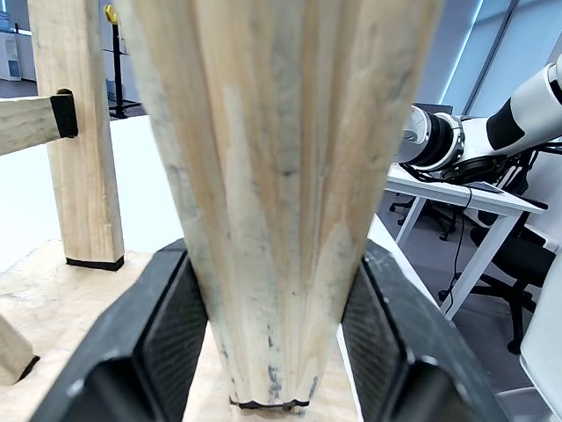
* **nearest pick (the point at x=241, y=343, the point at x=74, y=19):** the point at x=241, y=343
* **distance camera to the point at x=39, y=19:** 159 mm
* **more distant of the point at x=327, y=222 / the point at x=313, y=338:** the point at x=313, y=338
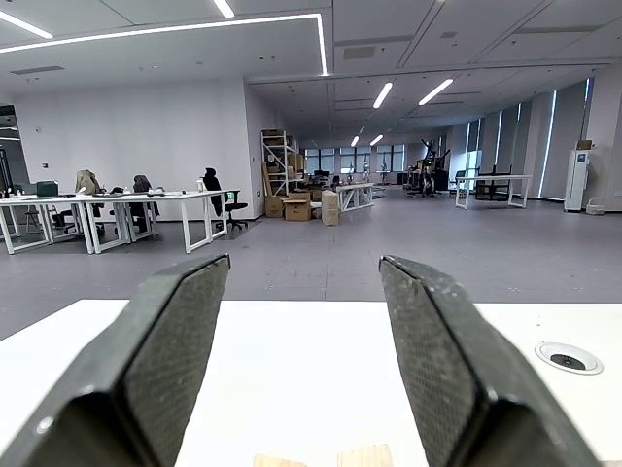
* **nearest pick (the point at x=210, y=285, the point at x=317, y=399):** the point at x=210, y=285
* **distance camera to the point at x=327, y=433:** 237 mm
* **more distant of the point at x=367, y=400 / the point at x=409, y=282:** the point at x=367, y=400
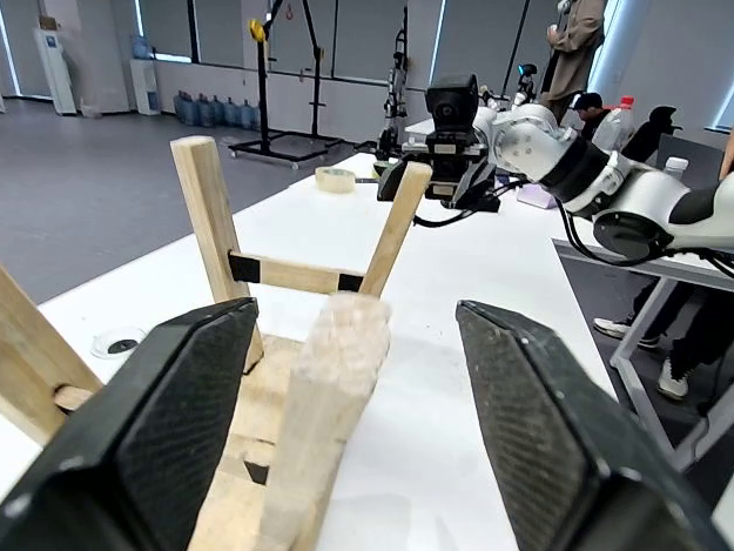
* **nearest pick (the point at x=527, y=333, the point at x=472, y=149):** the point at x=527, y=333
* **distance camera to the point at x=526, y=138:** 387 mm
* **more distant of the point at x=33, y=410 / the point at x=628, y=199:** the point at x=628, y=199
